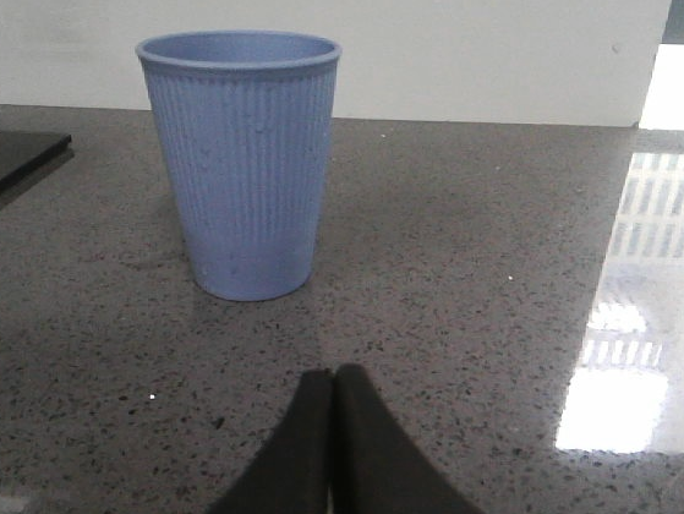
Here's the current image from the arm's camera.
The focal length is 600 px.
- Tell me how far into the scene the ribbed light-blue plastic cup seen at [245, 165] sits, measured from the camera.
- approx. 0.23 m
- Tell me how far into the scene the speckled grey stone counter seen at [469, 323] sits, measured from the camera.
- approx. 0.26 m
- Tell me how far into the scene the point at [481, 416] sits, measured from the camera.
- approx. 0.21 m
- Tell me how far into the scene the point at [81, 482] sits, measured from the camera.
- approx. 0.18 m
- Tell me how far into the scene the point at [595, 280] sits, measured from the camera.
- approx. 0.30 m
- Tell me how far into the scene the point at [192, 353] sits, measured from the camera.
- approx. 0.24 m
- How far does the point at [302, 344] lie from the point of view of this shot?
- approx. 0.25 m
